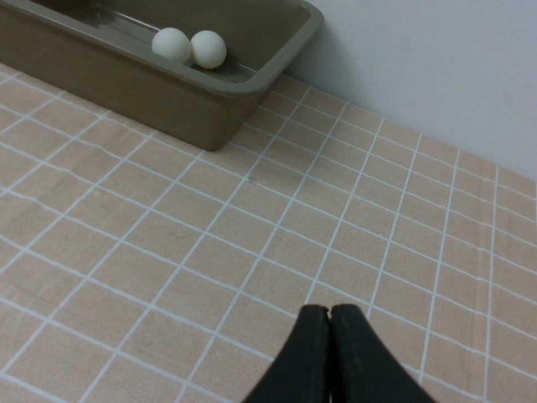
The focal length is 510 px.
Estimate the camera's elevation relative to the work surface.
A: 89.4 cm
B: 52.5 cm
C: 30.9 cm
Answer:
C
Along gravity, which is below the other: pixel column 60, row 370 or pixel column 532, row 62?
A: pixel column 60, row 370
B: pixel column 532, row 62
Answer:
A
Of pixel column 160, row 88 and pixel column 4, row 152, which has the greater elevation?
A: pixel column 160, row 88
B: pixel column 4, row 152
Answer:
A
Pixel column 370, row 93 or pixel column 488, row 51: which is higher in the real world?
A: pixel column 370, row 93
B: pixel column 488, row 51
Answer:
B
